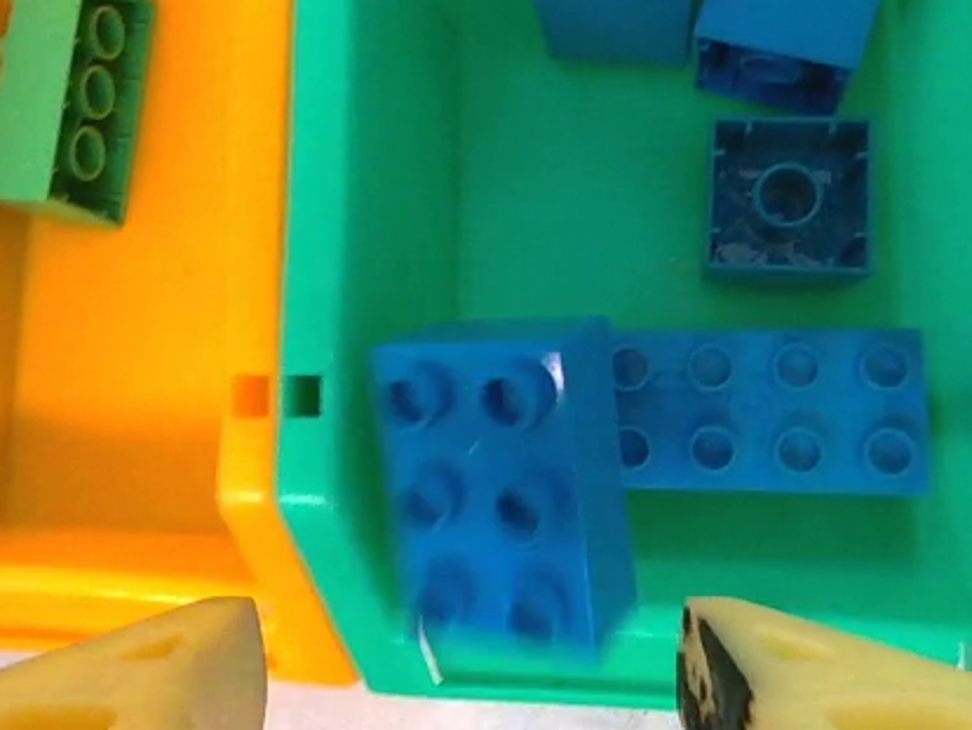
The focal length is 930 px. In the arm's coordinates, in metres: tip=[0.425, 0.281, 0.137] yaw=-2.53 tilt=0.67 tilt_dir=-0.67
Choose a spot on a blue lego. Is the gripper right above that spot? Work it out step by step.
Blue lego: pixel (785, 19)
Where the gripper would land: (539, 587)
Error right in the image ≈ 0.046 m
Error up in the image ≈ 0.104 m
Image right, in the arm's axes = (cos(yaw), sin(yaw)) = (cos(-2.53), sin(-2.53)) = (-0.819, -0.574)
Image up, in the arm's axes = (-sin(yaw), cos(yaw)) = (0.574, -0.819)
Move = error right × image right + error up × image up = 0.046 × (-0.819, -0.574) + 0.104 × (0.574, -0.819) = (0.022, -0.112) m
Target = tip + move = (0.425, 0.281) + (0.022, -0.112) = (0.447, 0.169) m
Distance to move = √(0.022² + (-0.112)²) = 0.114 m
Lined up (within 0.02 m)? 0.114 ≥ 0.02, so no
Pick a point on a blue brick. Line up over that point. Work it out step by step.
Blue brick: pixel (498, 411)
Where the gripper would land: (539, 587)
Error right in the image ≈ -0.005 m
Error up in the image ≈ 0.026 m
Image right, in the arm's axes = (cos(yaw), sin(yaw)) = (cos(-2.53), sin(-2.53)) = (-0.819, -0.574)
Image up, in the arm's axes = (-sin(yaw), cos(yaw)) = (0.574, -0.819)
Move = error right × image right + error up × image up = -0.005 × (-0.819, -0.574) + 0.026 × (0.574, -0.819) = (0.019, -0.018) m
Target = tip + move = (0.425, 0.281) + (0.019, -0.018) = (0.444, 0.263) m
Distance to move = √(0.019² + (-0.018)²) = 0.026 m
Lined up before the move (within 0.02 m)? 0.026 ≥ 0.02, so no
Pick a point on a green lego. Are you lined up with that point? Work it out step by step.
Green lego: pixel (66, 106)
Where the gripper would land: (539, 587)
Error right in the image ≈ -0.120 m
Error up in the image ≈ 0.106 m
Image right, in the arm's axes = (cos(yaw), sin(yaw)) = (cos(-2.53), sin(-2.53)) = (-0.819, -0.574)
Image up, in the arm's axes = (-sin(yaw), cos(yaw)) = (0.574, -0.819)
Move = error right × image right + error up × image up = -0.120 × (-0.819, -0.574) + 0.106 × (0.574, -0.819) = (0.159, -0.018) m
Target = tip + move = (0.425, 0.281) + (0.159, -0.018) = (0.584, 0.263) m
Distance to move = √(0.159² + (-0.018)²) = 0.160 m
Lined up (within 0.02 m)? 0.160 ≥ 0.02, so no
